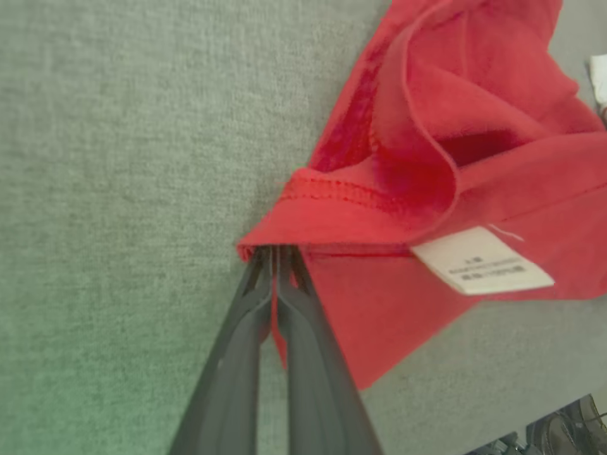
The surface at (144, 219) or the surface at (305, 26), which one's closer?
(1) the surface at (144, 219)
(2) the surface at (305, 26)
Answer:
1
Measure the surface at (305, 26) to the surface at (93, 331), straight line.
(1) 13.0 centimeters
(2) 2.3 centimeters
(3) 4.1 centimeters
(4) 7.3 centimeters
Answer:
1
Is the surface at (104, 190) less than 5 centimeters from the camera?
(1) Yes
(2) No
Answer:
2
What distance is the surface at (26, 430) from the camera at?
(1) 3.3 centimeters
(2) 14.5 centimeters
(3) 6.9 centimeters
(4) 30.4 centimeters
Answer:
3
Can you tell how far the surface at (93, 331) is from the camera?
(1) 2.4 centimeters
(2) 4.3 centimeters
(3) 7.8 centimeters
Answer:
3
From where this photo was taken, how far away is the surface at (68, 103)?
(1) 8.0 centimeters
(2) 21.7 centimeters
(3) 13.2 centimeters
Answer:
1
depth of the surface at (114, 274)
(1) 29.6 centimeters
(2) 8.1 centimeters
(3) 19.3 centimeters
(4) 12.5 centimeters
Answer:
2
